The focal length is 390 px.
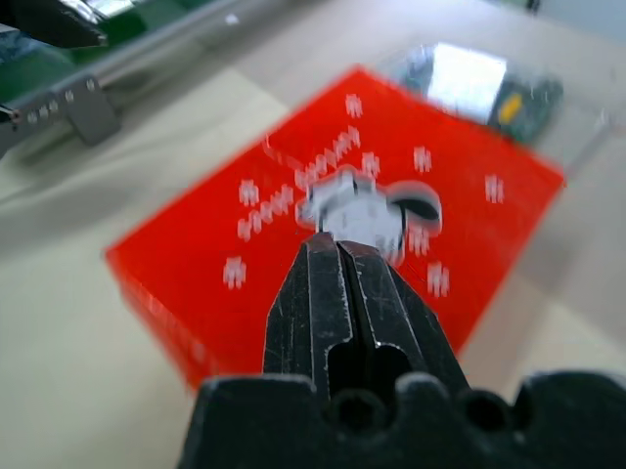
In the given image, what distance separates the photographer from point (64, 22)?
0.705 ft

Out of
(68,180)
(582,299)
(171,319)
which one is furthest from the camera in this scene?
(68,180)

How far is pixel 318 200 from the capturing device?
0.214 m

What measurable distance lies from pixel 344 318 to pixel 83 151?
0.433 m

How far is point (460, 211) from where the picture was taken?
8.29 inches

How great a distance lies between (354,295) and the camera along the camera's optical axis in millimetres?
71

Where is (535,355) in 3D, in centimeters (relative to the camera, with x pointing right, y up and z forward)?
(14.3, -7.6, 24.1)

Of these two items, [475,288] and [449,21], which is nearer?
[475,288]

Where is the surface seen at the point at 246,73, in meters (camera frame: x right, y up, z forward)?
(-0.077, 0.202, 0.483)

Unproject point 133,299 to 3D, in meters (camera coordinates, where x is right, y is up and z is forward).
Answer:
(-0.085, -0.032, 0.187)

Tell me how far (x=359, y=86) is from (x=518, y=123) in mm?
176

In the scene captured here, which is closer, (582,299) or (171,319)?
(171,319)

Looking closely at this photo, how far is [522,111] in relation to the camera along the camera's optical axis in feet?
1.188

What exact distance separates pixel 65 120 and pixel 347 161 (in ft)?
0.927

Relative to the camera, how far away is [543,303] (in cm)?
26.2

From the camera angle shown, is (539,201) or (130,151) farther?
(130,151)

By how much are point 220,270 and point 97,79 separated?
0.287 metres

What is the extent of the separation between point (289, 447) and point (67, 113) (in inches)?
15.75

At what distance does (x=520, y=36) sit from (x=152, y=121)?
45.9cm

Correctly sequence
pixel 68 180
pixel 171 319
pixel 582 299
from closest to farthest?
pixel 171 319 → pixel 582 299 → pixel 68 180

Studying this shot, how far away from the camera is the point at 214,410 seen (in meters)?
0.052

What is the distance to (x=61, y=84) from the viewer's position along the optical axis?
339 mm

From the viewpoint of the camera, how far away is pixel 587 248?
11.23 inches
